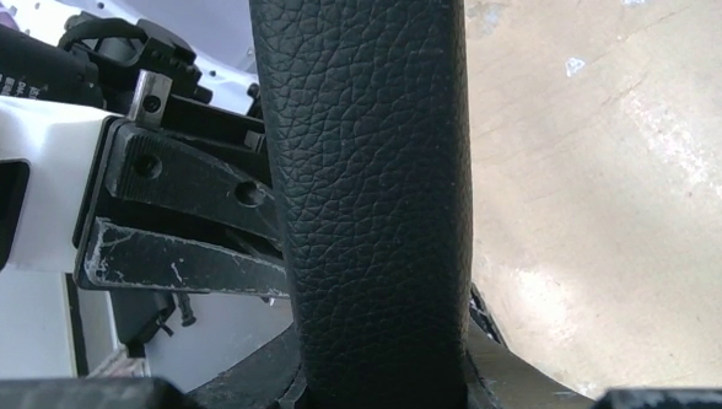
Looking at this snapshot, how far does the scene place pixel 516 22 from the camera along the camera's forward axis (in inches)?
19.60

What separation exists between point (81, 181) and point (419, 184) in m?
0.14

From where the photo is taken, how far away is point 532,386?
78 millimetres

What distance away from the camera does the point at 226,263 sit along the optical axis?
18.6 centimetres

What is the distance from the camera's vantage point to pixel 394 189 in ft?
0.23

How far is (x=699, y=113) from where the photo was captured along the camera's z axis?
0.38 meters

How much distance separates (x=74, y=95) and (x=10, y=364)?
9.073 feet

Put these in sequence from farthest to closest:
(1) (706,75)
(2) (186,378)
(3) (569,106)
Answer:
(2) (186,378) > (3) (569,106) > (1) (706,75)

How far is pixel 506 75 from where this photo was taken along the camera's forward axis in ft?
1.62

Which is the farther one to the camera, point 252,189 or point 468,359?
point 252,189

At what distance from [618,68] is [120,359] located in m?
0.76

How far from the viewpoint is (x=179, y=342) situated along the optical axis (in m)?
0.75

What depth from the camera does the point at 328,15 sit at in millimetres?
66

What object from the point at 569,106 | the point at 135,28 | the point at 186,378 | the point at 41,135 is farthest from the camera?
the point at 186,378

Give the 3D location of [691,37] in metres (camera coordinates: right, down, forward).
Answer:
(0.253, -0.128, 0.389)

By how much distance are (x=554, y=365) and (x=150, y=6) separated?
622 millimetres

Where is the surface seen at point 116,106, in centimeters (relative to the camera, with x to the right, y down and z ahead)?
(-12.1, -4.9, 27.3)

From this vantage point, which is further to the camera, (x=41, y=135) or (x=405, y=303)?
(x=41, y=135)

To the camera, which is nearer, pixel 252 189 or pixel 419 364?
pixel 419 364

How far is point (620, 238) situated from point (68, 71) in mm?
371

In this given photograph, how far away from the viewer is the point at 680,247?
367mm

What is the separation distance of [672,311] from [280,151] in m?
0.38

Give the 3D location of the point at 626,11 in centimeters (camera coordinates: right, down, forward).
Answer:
(22.0, -16.0, 42.7)
